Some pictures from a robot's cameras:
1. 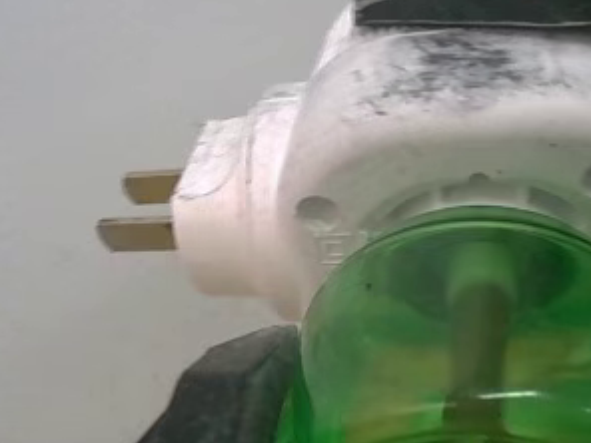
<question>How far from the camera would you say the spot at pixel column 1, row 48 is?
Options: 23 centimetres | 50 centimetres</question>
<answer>23 centimetres</answer>
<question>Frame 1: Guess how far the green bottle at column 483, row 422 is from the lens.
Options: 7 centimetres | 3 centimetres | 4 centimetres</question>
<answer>7 centimetres</answer>
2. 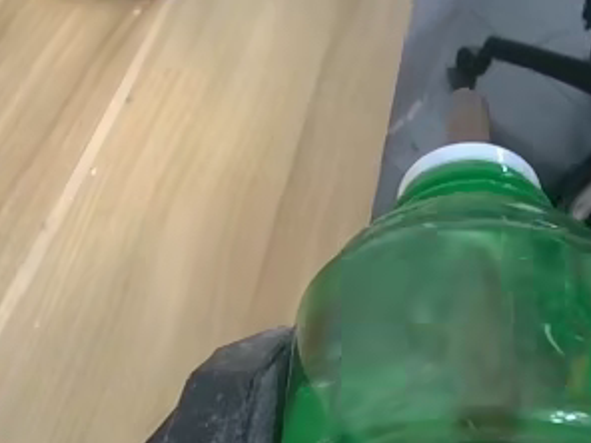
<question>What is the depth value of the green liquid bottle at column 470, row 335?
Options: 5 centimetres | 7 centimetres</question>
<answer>7 centimetres</answer>
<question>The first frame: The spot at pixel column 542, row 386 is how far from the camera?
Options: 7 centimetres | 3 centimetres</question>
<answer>7 centimetres</answer>
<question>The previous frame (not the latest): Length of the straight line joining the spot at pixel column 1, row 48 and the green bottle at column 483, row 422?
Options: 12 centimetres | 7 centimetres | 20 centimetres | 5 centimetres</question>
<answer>20 centimetres</answer>
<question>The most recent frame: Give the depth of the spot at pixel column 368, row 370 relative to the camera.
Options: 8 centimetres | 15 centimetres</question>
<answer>8 centimetres</answer>
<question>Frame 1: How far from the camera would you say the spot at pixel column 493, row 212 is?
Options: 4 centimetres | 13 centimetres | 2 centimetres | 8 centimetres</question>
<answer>8 centimetres</answer>
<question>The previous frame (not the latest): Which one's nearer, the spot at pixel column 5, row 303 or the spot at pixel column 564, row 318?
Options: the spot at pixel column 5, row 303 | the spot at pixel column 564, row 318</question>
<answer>the spot at pixel column 564, row 318</answer>
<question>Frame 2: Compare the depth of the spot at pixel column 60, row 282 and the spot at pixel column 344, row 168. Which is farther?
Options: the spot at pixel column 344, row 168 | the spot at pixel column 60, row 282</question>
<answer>the spot at pixel column 344, row 168</answer>
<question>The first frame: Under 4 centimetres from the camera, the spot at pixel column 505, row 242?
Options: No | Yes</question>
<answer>No</answer>
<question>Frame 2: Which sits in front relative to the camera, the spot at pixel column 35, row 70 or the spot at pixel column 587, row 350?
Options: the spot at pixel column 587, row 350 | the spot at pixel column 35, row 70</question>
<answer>the spot at pixel column 587, row 350</answer>
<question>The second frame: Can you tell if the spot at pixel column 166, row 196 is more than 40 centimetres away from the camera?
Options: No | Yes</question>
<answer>No</answer>
